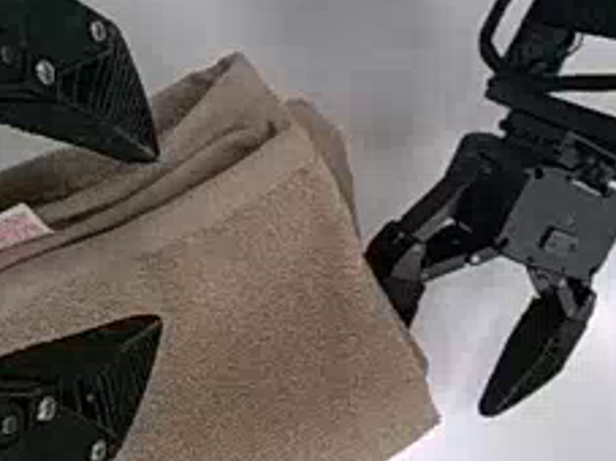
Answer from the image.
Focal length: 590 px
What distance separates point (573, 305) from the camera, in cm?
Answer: 32.0
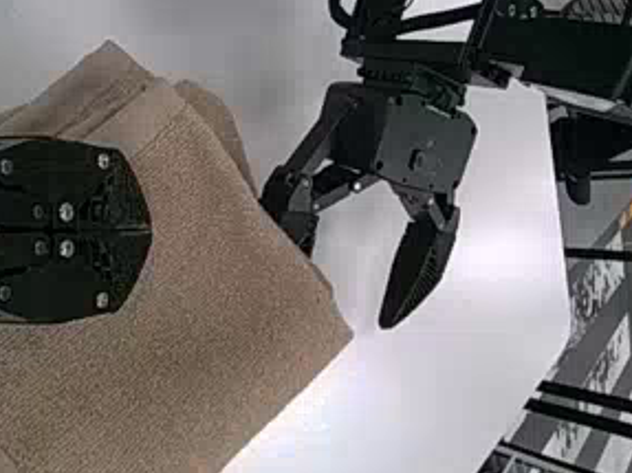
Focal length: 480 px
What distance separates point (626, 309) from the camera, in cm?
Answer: 390.6
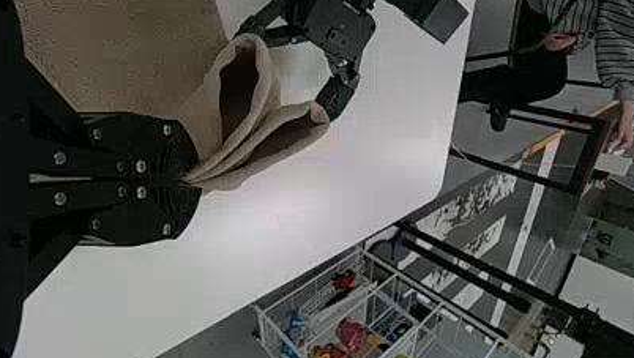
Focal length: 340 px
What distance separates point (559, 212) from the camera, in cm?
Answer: 621.2
